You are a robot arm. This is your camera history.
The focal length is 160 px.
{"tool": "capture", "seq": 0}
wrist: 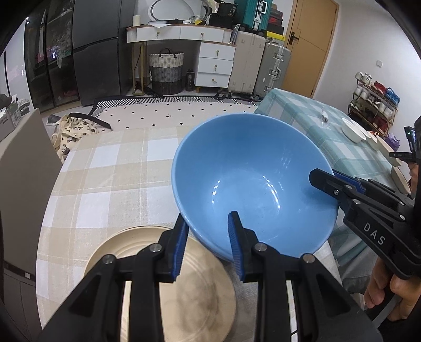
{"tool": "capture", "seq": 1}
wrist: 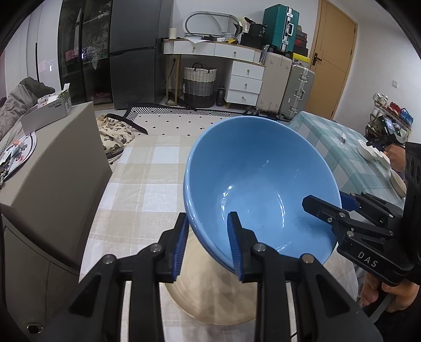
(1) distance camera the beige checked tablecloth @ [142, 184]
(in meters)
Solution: Approximately 0.356 m
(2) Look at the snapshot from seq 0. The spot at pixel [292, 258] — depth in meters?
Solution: Approximately 0.069 m
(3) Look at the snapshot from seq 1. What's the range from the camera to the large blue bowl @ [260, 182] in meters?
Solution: Approximately 0.202 m
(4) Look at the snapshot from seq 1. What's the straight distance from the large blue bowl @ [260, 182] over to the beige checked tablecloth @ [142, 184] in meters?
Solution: Approximately 0.272 m
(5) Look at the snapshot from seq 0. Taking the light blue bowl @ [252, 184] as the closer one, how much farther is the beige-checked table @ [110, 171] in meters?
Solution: Approximately 0.104 m
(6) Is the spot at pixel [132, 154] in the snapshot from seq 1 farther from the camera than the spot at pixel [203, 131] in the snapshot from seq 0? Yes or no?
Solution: Yes
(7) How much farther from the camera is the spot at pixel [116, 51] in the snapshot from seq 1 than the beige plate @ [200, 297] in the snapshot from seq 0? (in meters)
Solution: 0.862 m
